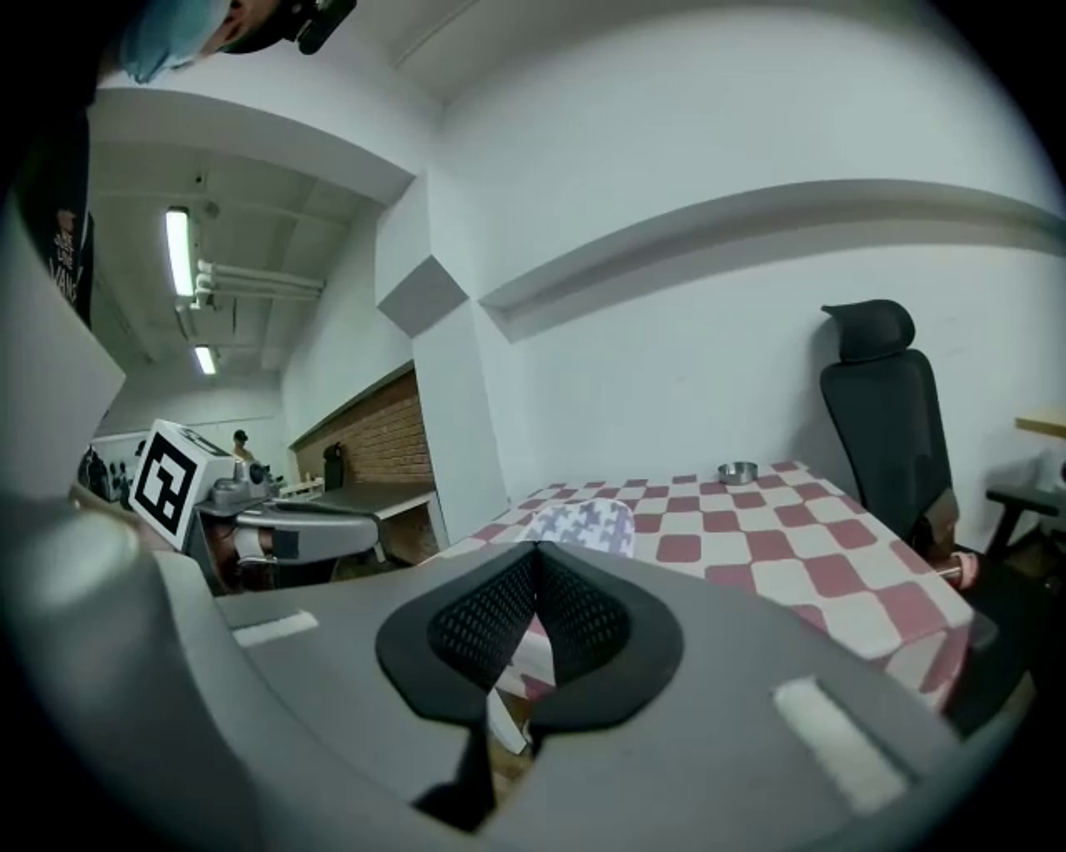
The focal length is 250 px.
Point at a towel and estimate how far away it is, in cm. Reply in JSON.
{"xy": [583, 523], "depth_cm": 39.0}
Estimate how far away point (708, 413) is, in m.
0.65
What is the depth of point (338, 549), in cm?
12.9
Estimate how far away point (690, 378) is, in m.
0.67
